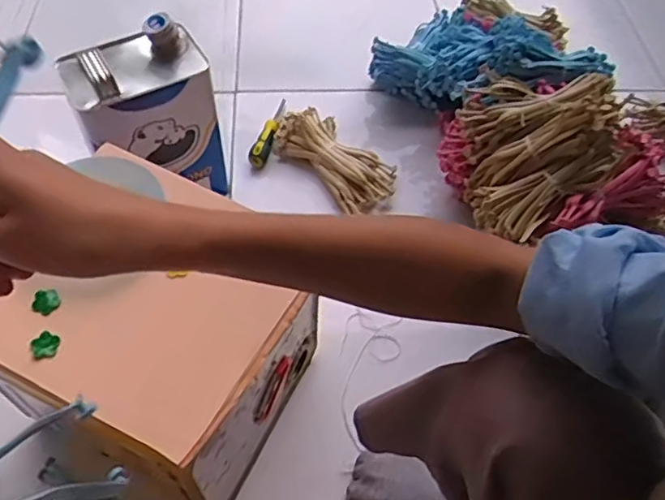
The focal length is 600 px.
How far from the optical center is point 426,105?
97.1 cm

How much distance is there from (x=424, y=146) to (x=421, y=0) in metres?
0.430

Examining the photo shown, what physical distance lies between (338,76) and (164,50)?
34.58 inches

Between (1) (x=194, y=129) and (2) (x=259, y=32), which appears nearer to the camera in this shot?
(1) (x=194, y=129)

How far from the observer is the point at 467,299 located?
0.360 metres

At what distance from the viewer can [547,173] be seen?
30.12 inches

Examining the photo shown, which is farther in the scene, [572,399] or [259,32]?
[259,32]

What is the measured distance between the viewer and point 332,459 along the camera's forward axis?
692 mm

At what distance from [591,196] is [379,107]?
388 mm

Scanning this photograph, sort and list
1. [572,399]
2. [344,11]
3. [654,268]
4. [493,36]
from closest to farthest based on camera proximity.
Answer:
[654,268], [572,399], [493,36], [344,11]

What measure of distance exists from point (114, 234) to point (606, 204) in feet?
2.288

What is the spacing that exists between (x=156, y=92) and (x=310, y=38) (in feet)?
2.668

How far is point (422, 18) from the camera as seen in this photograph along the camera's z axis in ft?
4.309

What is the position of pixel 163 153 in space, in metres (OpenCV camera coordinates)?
(-0.214, -0.123, 0.762)

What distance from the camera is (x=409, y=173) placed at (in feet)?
3.559

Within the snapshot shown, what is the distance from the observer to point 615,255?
29.7 cm

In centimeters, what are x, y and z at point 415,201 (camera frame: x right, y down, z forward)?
(14.7, -8.5, 106.1)

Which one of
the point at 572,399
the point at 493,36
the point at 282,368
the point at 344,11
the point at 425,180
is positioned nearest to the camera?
the point at 572,399

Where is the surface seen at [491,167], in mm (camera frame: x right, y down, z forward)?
(213, -110, 802)

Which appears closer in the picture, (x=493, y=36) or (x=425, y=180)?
(x=493, y=36)

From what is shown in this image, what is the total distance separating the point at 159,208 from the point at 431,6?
1158 mm

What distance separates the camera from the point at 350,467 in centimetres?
68.6

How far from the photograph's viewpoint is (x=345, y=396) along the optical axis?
720 millimetres
